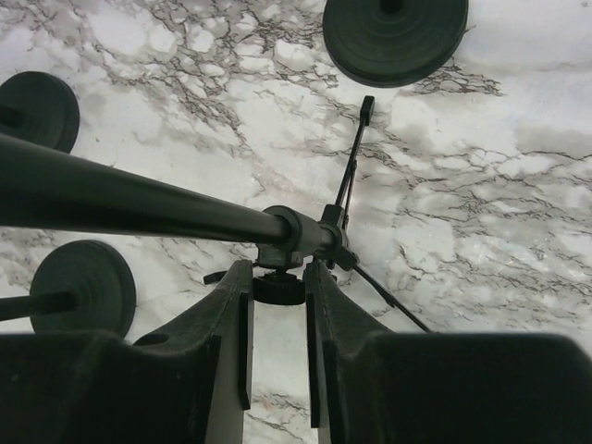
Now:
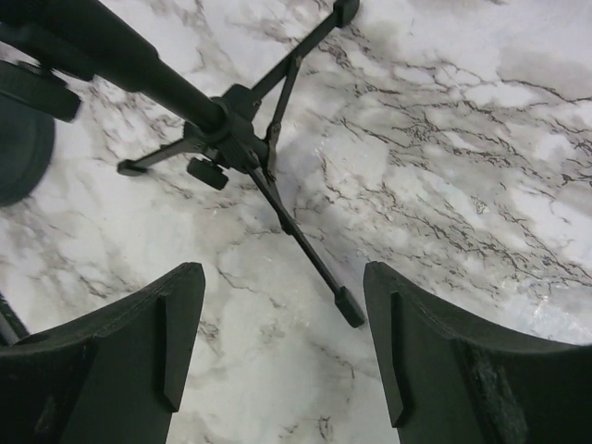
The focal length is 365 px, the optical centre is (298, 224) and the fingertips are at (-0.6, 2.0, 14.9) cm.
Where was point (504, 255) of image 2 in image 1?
[571, 287]
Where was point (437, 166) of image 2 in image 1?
[495, 230]
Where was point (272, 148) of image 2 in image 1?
[352, 245]
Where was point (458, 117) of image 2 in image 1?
[498, 188]
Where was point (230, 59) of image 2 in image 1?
[287, 179]
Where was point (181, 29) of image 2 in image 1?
[231, 161]
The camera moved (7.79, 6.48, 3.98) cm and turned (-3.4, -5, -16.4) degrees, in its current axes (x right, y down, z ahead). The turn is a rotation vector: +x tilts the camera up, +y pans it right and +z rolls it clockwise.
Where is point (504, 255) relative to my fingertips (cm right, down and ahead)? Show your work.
Same point in image 1: (571, 287)
Lens distortion: small
Corrected for the turn = (571, 287) rotated by (3.4, 5, 16.4) degrees = (591, 352)
Shift in y = 352 - 255 = 97 px
Pixels from centre = 352 - 224 = 128 px
Depth = (focal length * move down - pixels from centre * move ahead) / shift = (365 * 6.48 - 128 * 3.98) / 97 = (2365.2 - 509.44) / 97 = 1855.76 / 97 = 19.1 cm
Right of the camera ≈ 10.9 cm
Down from the camera ≈ 1.7 cm
From the fingertips = (right, down, depth) - fingertips = (10.9, 1.7, 19.1) - (-0.6, 2.0, 14.9) = (11.5, -0.3, 4.2) cm
If I closed now, would that point be between the fingertips? no
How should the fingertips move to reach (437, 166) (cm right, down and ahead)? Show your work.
Same point in image 1: (495, 230)
Lens distortion: small
Corrected for the turn = (495, 230) rotated by (3.4, 5, 16.4) degrees = (530, 271)
Shift in y = 271 - 166 = 105 px
Pixels from centre = 271 - 224 = 47 px
Depth = (focal length * move down - pixels from centre * move ahead) / shift = (365 * 6.48 - 47 * 3.98) / 105 = (2365.2 - 187.06) / 105 = 2178.14 / 105 = 20.7 cm
Right of the camera = (x - centre x) * depth / focal length = (437 - 298) * 20.7 / 365 = 7.9 cm
Down from the camera = (y - centre y) * depth / focal length = (166 - 224) * 20.7 / 365 = -3.3 cm
From the fingertips = (right, down, depth) - fingertips = (7.9, -3.3, 20.7) - (-0.6, 2.0, 14.9) = (8.5, -5.3, 5.8) cm
If I closed now, would that point be between the fingertips? no
